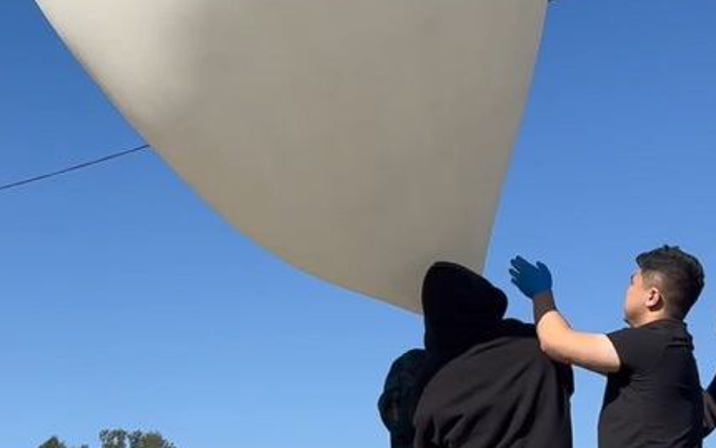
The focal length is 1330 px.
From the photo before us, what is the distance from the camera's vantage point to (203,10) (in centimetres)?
339

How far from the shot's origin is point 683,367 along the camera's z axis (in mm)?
3480

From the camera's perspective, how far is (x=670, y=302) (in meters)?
3.59

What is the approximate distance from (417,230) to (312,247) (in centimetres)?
30

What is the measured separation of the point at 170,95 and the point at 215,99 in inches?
5.1

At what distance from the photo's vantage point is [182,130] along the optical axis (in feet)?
11.8

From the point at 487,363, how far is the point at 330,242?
54 cm

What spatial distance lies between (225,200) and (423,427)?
840 millimetres

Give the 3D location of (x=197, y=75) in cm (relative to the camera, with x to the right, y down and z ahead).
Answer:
(-42, -38, 347)

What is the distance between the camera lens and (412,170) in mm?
3629

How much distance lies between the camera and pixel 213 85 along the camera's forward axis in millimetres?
3481

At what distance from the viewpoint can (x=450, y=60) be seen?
141 inches

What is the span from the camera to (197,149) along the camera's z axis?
3627 millimetres

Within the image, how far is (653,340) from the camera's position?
346 centimetres

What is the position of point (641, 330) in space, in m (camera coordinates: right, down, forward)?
(0.73, 0.28, 3.48)

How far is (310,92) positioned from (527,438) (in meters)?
1.08

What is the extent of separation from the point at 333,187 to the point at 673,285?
3.06ft

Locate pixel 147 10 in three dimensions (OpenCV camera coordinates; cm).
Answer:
(-54, -54, 344)
